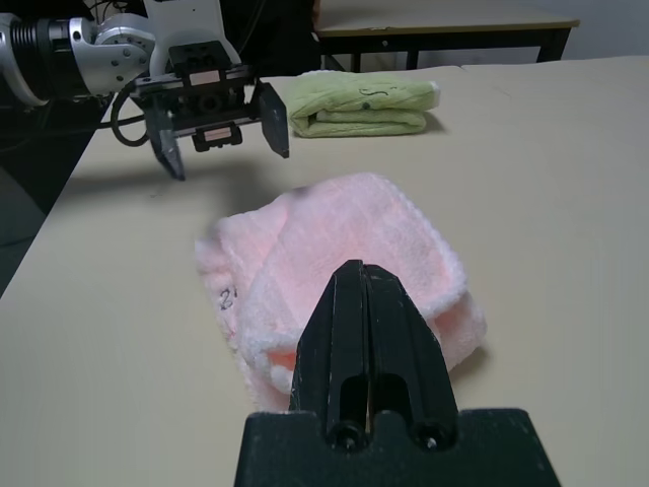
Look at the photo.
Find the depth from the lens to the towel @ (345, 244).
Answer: 0.224 metres
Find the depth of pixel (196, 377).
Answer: 0.210 metres
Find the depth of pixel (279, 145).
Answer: 0.245 metres
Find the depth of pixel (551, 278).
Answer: 0.281 metres
